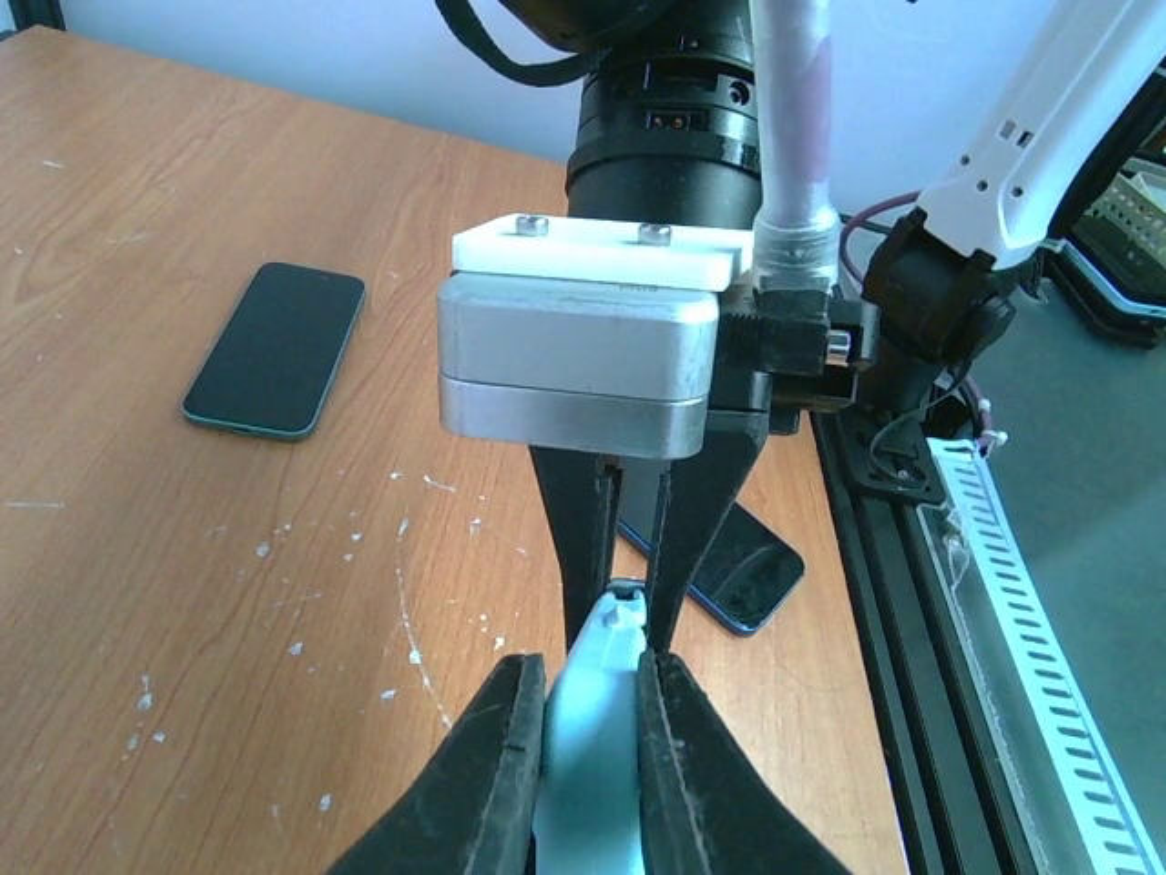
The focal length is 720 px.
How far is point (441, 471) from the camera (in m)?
0.406
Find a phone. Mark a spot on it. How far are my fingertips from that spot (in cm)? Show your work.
Where the fingertips would meet: at (587, 700), depth ≈ 9.5 cm
Phone: at (265, 378), depth ≈ 41.1 cm
Forward = object depth − fingertip depth = 41.1 − 9.5 = 31.6 cm
Right of the fingertips ≈ -18.2 cm
Down from the fingertips ≈ -7.0 cm
Total distance = √(forward² + right² + down²) = √(31.6² + (-18.2)² + (-7.0)²) = 37.1 cm
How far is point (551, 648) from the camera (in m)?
0.348
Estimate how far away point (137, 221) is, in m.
0.489
